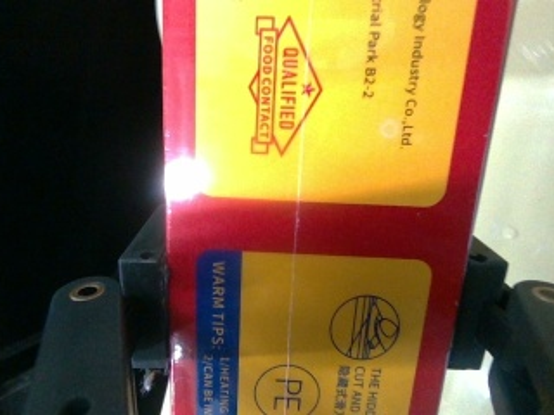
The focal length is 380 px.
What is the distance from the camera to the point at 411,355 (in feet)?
0.253

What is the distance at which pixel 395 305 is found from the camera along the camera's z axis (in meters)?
0.074

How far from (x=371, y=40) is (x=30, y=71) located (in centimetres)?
84.8

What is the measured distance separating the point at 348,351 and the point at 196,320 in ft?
0.103

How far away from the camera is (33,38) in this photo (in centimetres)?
69.9

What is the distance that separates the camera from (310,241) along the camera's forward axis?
0.232ft

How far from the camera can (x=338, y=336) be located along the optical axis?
7.6cm

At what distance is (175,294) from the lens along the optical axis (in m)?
0.073

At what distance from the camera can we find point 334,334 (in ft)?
0.248

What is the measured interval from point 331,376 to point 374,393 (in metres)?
0.010

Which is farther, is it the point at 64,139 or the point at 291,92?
the point at 64,139

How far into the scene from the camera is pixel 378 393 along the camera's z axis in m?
0.079

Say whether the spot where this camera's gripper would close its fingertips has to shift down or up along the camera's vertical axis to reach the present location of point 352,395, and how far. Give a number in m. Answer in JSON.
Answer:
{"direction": "down", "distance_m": 0.033}

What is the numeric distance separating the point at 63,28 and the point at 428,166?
88.1 cm

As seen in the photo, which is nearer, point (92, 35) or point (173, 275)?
point (173, 275)

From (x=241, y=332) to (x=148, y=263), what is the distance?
23 millimetres

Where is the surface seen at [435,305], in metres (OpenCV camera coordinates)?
(0.030, 0.019, 0.074)

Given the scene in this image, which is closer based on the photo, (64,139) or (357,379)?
(357,379)

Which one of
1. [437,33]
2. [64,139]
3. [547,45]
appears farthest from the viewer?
[64,139]

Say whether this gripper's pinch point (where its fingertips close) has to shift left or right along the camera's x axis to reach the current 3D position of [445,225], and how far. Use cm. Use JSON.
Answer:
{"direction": "right", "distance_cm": 2.8}

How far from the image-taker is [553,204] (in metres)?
0.215

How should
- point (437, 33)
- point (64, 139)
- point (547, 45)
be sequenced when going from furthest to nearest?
point (64, 139) > point (547, 45) > point (437, 33)

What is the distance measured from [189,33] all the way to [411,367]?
0.249 ft

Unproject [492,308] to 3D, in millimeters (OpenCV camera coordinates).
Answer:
(42, 20, 76)

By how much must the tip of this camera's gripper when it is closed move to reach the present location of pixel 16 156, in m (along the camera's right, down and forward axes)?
(-0.521, -0.108, 0.603)

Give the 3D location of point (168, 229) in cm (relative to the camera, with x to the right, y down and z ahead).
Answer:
(-2.1, 0.4, 7.0)

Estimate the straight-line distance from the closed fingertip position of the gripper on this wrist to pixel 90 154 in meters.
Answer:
0.829
